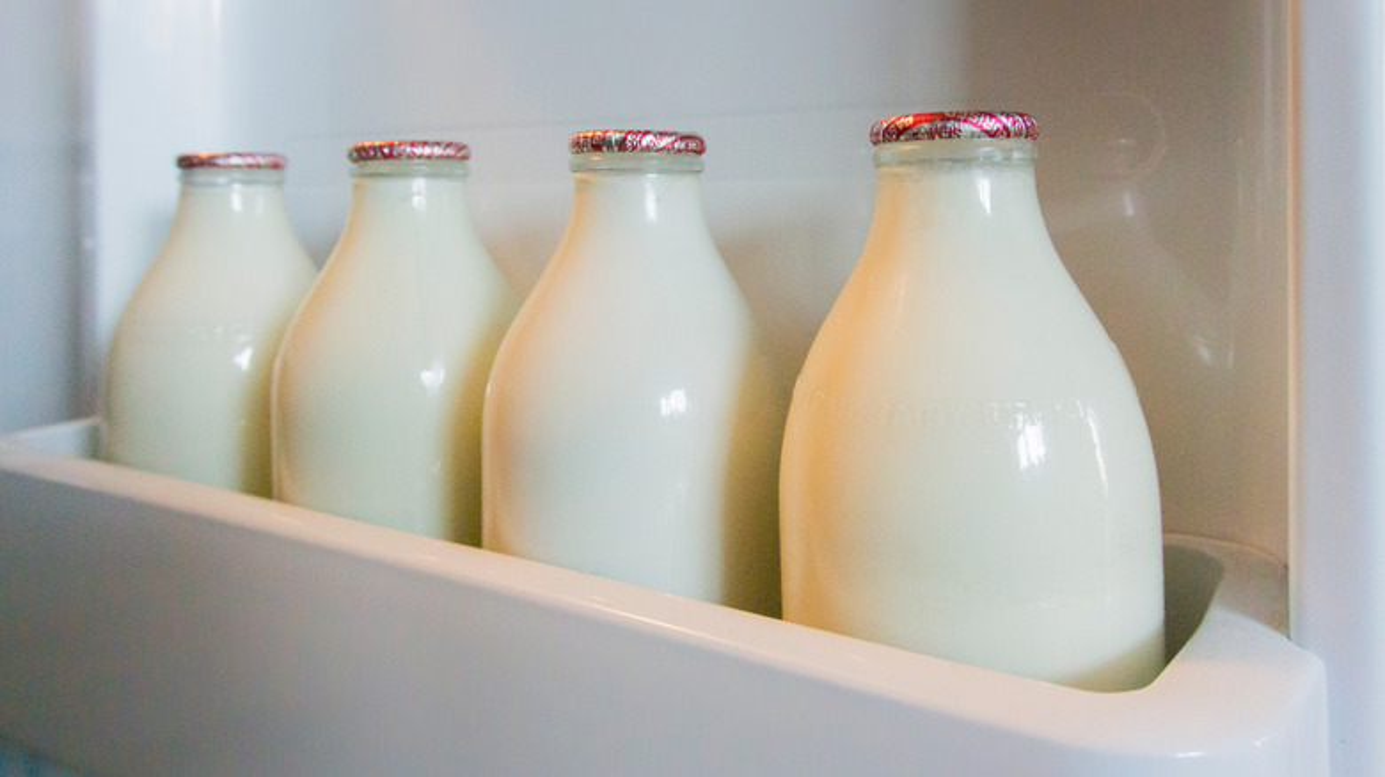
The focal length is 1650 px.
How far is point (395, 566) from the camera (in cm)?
41.6
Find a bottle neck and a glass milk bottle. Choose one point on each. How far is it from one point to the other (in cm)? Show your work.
Bottle neck: at (957, 188), depth ≈ 36.7 cm
Glass milk bottle: at (973, 431), depth ≈ 34.9 cm
Offset across the image ≈ 5.4 cm
Depth offset = 36.7 − 34.9 = 1.8 cm
Straight-line distance = √(offset across the image² + depth offset²) = √(5.4² + 1.8²) = 5.7 cm
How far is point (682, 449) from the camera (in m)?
0.409
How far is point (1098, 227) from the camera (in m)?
0.444
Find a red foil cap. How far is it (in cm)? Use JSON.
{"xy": [954, 126], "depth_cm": 36.0}
